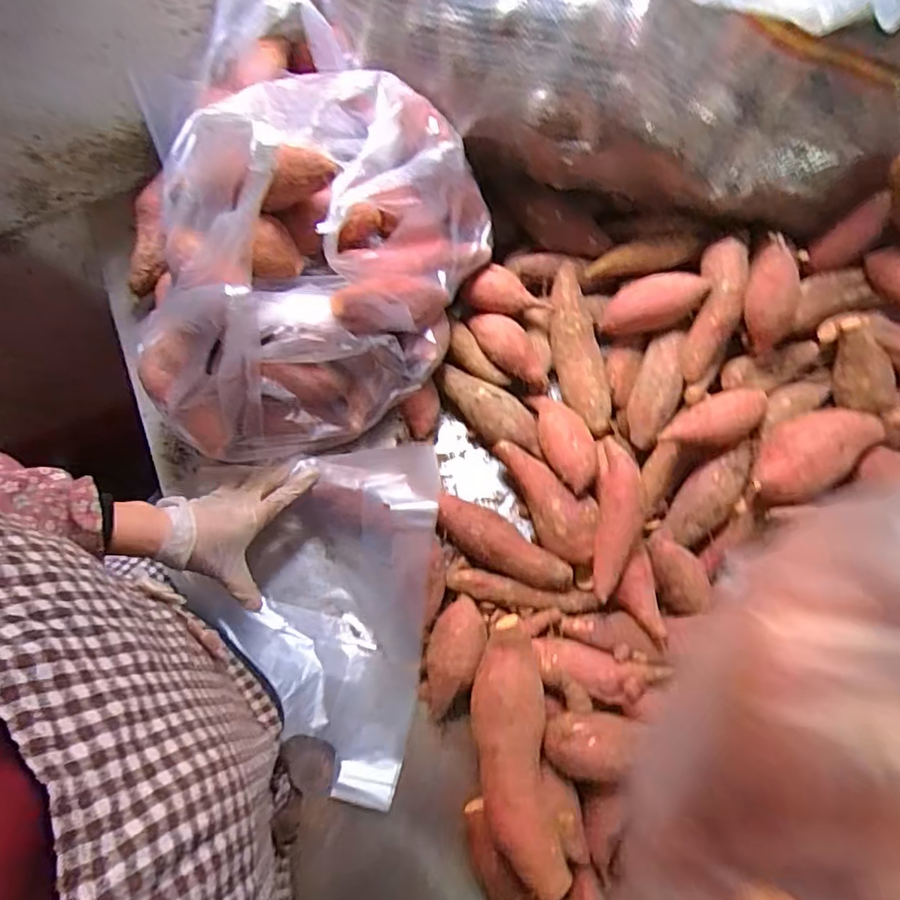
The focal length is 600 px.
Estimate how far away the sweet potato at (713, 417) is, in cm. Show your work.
Edge pixels: (659, 440), (767, 404)
Physical size ≈ 11.5 cm
Size in pixels = √((767 - 659)² + (440 - 404)²) = 114 px
Distance = focal length · physical size / size in pixels = 600 · 11.5 / 114 = 60.5 cm
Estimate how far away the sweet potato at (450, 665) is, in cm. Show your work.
Edge pixels: (473, 600), (431, 715)
Physical size ≈ 11.9 cm
Size in pixels = √((473 - 431)² + (715 - 600)²) = 122 px
Distance = focal length · physical size / size in pixels = 600 · 11.9 / 122 = 58.5 cm
